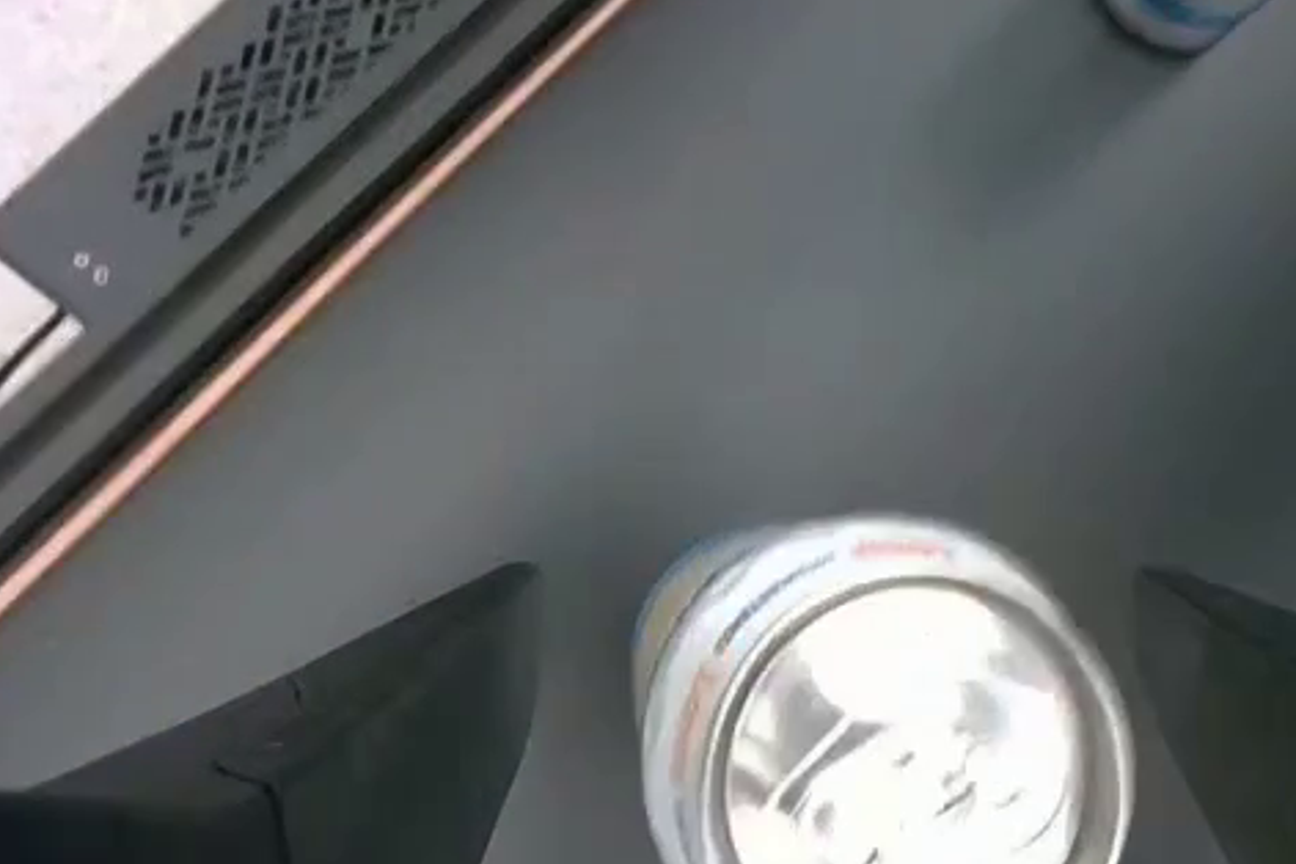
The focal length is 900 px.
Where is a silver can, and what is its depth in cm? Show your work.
Position in the image: (887, 747)
Edges: (639, 726), (1126, 726)
Apparent size = 1126 - 639 = 487 px
True size ≈ 6.2 cm
Distance = focal length * true size / apparent size = 900 * 6.2 / 487 = 11.5 cm
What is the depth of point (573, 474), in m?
0.23
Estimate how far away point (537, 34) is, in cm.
22.8
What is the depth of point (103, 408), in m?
0.20
